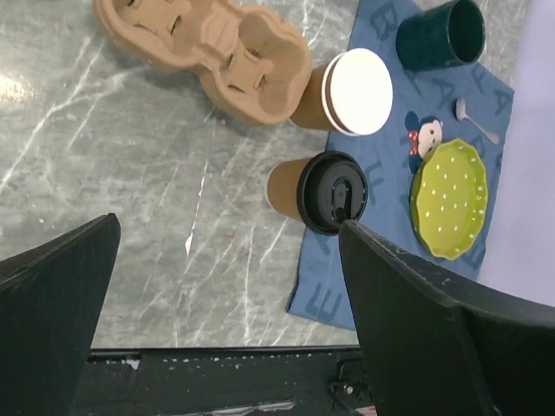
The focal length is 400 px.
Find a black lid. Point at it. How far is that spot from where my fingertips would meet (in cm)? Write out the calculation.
Where the fingertips would meet: pixel (227, 226), depth ≈ 14.9 cm
Black lid: pixel (332, 186), depth ≈ 39.6 cm
Forward = object depth - fingertip depth = 39.6 - 14.9 = 24.7 cm
Right of the fingertips ≈ 9.6 cm
Down from the fingertips ≈ -1.1 cm
Distance = √(forward² + right² + down²) = √(24.7² + 9.6² + (-1.1)²) = 26.5 cm
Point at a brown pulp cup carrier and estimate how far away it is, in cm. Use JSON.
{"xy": [165, 6], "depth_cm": 37.5}
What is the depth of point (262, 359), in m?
0.49
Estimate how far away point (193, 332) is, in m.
0.44
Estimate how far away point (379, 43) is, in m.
0.56
